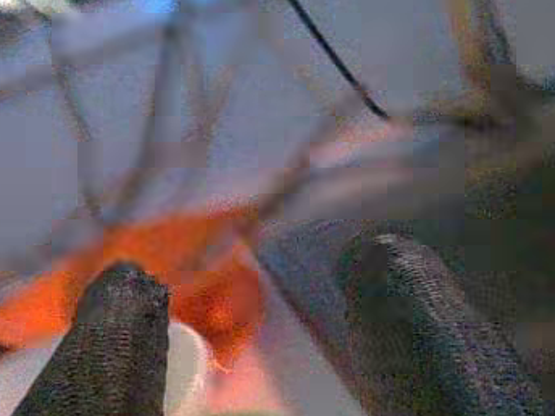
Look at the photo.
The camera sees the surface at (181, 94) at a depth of 0.58 m.
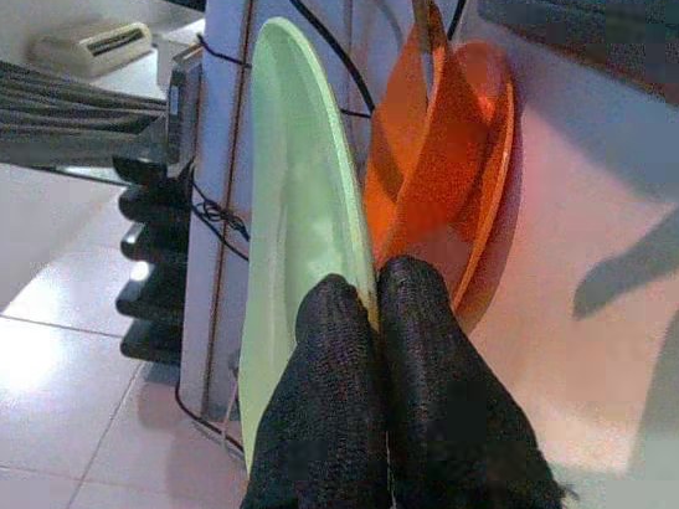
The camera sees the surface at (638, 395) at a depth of 0.16 m.
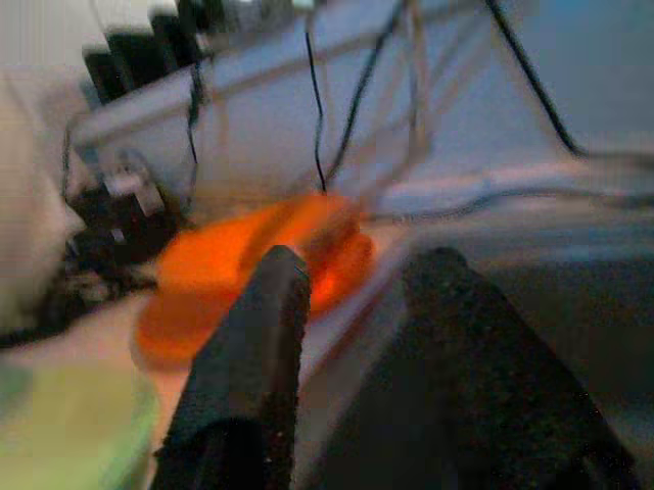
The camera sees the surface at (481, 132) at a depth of 0.40 m.
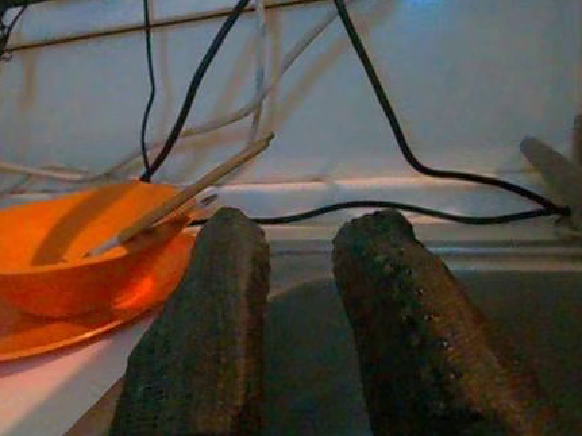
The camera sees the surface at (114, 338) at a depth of 0.34 m.
